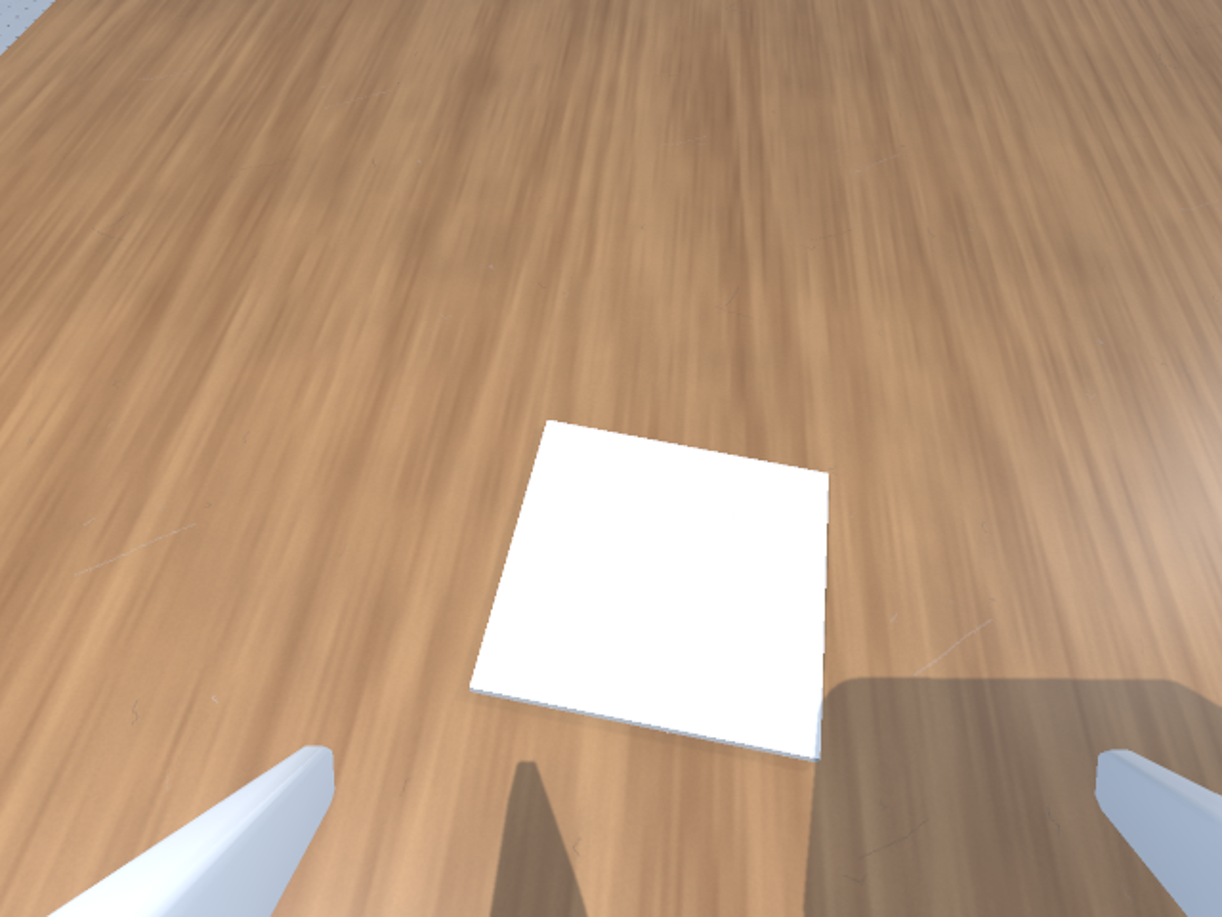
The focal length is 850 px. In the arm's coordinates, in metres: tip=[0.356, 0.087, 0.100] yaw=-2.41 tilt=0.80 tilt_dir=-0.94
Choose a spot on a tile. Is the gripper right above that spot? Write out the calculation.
Tile: at (665, 593)
Going straight down, the gripper lands at: (642, 889)
Offset right in the picture ≈ 0.006 m
Offset up in the picture ≈ 0.070 m
Picture right, in the arm's axes = (cos(yaw), sin(yaw)) = (cos(-2.41), sin(-2.41)) = (-0.744, -0.668)
Picture up, in the arm's axes = (-sin(yaw), cos(yaw)) = (0.668, -0.744)
Move = offset right · picture right + offset up · picture up = 0.006 · (-0.744, -0.668) + 0.070 · (0.668, -0.744) = (0.042, -0.056) m
Goal = tip + move = (0.356, 0.087) + (0.042, -0.056) = (0.398, 0.031) m
Distance to move = √(0.042² + (-0.056)²) = 0.070 m
Lined up (within 0.02 m)? 0.070 ≥ 0.02, so no
